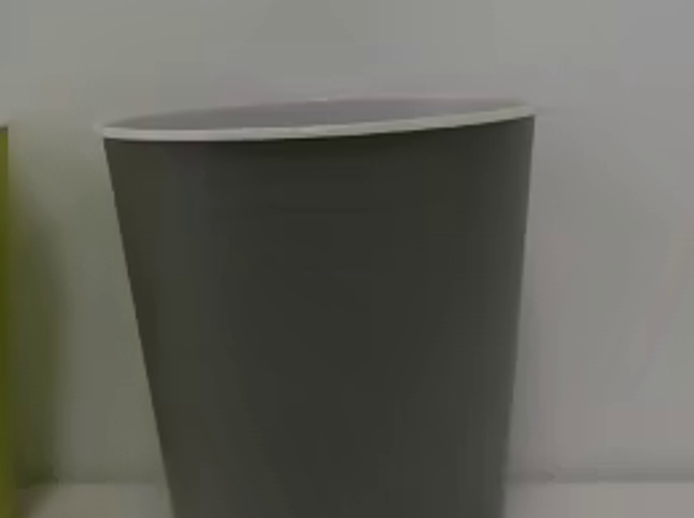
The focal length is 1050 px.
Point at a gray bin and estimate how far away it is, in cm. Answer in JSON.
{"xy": [328, 349], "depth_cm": 41.7}
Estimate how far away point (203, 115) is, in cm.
56.4
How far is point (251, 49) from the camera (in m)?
0.584
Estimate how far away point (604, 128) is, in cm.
57.6
